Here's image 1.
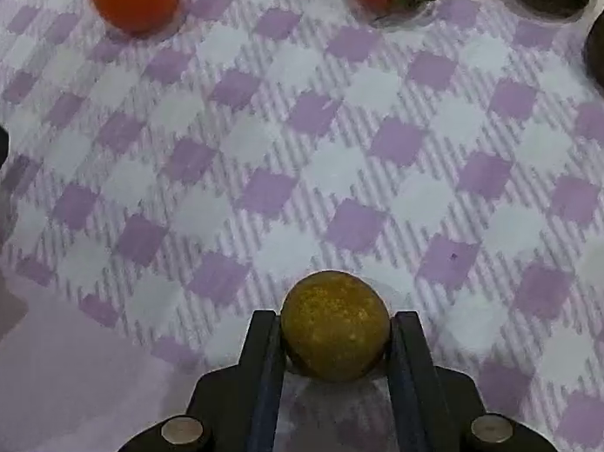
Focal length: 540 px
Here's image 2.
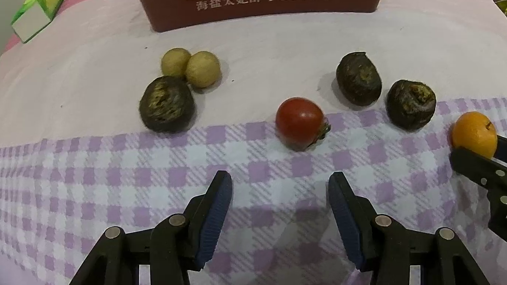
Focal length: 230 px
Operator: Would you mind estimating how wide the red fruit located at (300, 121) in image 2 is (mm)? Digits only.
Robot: 29
